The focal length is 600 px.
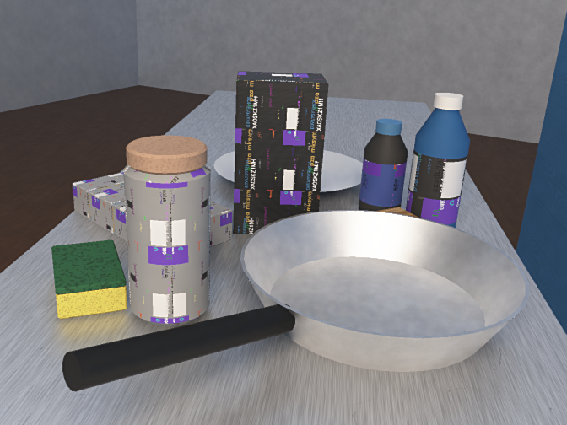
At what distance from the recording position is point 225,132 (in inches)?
43.39

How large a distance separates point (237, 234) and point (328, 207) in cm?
14.8

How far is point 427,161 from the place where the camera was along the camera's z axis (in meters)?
0.670

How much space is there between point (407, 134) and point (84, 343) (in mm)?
830

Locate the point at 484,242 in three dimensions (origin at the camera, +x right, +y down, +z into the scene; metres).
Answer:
(0.188, 0.028, 0.575)

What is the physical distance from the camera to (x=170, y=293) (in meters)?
0.475

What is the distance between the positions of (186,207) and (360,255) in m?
0.236

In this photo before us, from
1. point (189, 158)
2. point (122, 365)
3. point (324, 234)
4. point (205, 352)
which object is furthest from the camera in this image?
point (324, 234)

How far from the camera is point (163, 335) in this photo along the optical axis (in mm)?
365

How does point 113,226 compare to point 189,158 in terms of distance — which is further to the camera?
point 113,226

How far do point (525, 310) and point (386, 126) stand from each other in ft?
0.876

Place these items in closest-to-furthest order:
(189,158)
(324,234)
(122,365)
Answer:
(122,365) < (189,158) < (324,234)

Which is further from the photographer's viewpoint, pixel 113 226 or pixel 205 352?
pixel 113 226

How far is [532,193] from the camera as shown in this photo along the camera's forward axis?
58.78 inches

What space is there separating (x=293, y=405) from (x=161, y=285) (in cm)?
14.0

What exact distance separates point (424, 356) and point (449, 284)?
0.157 meters

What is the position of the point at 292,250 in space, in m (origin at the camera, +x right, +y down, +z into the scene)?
(0.009, 0.038, 0.600)

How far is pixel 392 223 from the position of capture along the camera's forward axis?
0.630 metres

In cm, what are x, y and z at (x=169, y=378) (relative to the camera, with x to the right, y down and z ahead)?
(-8.2, 11.9, 42.9)

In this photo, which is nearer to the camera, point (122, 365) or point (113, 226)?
point (122, 365)

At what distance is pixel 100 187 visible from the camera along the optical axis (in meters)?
0.689

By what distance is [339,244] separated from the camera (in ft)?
2.054

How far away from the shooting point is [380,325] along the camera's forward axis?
50.5cm
